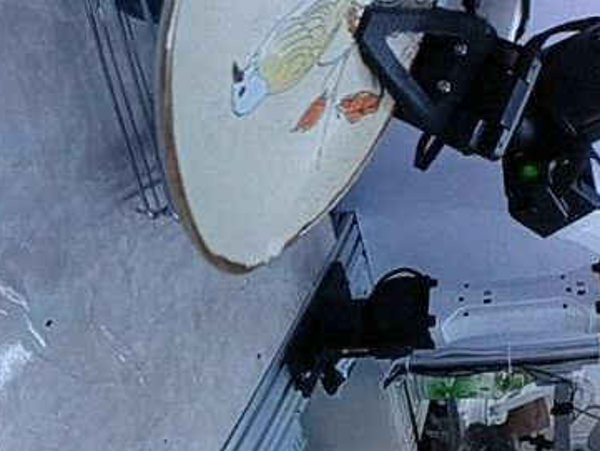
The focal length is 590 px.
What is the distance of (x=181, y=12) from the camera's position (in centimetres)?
13.1

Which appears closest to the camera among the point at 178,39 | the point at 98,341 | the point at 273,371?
the point at 178,39

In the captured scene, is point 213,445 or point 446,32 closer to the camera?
point 446,32

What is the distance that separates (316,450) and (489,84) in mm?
537

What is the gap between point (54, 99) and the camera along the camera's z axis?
36.2cm

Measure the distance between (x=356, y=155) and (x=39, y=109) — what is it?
21.1 centimetres

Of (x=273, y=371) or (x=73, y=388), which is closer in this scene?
(x=73, y=388)

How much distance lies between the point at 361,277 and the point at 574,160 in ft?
1.77

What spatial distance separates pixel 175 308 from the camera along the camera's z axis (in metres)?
0.47

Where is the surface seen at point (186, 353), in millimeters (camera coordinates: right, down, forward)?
(-92, 108, 477)

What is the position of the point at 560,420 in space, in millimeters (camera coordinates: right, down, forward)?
(467, 346, 940)

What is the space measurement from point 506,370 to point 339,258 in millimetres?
366

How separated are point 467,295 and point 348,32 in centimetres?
47.0

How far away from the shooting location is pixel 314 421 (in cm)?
69.4

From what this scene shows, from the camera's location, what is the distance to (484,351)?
0.93 metres

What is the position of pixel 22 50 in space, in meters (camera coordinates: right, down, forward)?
(-0.177, -0.112, 0.337)

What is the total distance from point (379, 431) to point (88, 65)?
0.76 m

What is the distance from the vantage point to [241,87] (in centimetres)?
18.2

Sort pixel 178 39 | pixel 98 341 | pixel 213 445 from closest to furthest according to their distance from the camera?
pixel 178 39 → pixel 98 341 → pixel 213 445

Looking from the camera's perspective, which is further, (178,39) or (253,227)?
(253,227)

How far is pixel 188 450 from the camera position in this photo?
0.47m

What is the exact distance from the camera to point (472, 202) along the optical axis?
830 millimetres

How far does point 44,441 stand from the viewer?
329 millimetres
